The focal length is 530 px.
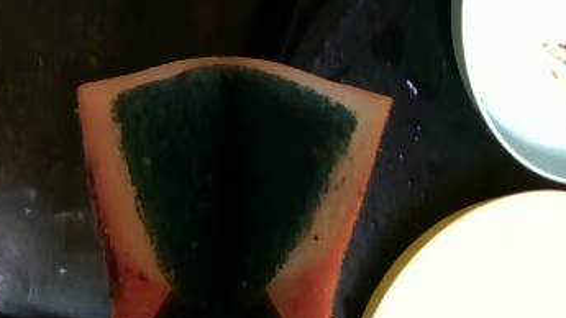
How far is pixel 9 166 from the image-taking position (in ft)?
0.653

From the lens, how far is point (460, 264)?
0.887 ft

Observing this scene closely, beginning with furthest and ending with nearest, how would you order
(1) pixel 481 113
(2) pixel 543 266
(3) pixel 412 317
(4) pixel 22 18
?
(2) pixel 543 266 > (3) pixel 412 317 > (1) pixel 481 113 > (4) pixel 22 18

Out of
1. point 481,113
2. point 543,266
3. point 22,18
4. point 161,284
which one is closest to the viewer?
point 161,284

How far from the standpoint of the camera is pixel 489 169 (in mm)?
277

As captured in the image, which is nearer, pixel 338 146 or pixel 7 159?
pixel 338 146

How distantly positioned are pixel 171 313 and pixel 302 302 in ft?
0.070

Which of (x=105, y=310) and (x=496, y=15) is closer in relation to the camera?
(x=105, y=310)

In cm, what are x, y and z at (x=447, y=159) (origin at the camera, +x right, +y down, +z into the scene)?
(7.8, 0.0, 26.8)

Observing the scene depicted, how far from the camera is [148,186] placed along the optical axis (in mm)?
81

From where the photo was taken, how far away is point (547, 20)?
10.08 inches

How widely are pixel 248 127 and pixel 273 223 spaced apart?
15mm

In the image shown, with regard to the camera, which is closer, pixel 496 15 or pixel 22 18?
pixel 22 18

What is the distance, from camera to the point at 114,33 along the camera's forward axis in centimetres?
20.5

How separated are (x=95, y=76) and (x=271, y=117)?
144mm

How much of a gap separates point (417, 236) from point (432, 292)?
1.06 inches

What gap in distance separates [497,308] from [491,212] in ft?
0.187

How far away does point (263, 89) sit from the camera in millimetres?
85

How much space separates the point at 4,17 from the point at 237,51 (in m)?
0.093

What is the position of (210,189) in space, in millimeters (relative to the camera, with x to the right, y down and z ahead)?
(-11, 5, 81)

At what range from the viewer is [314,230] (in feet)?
0.284

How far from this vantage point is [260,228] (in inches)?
3.23

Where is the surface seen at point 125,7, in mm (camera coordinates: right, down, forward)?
(-63, -61, 205)
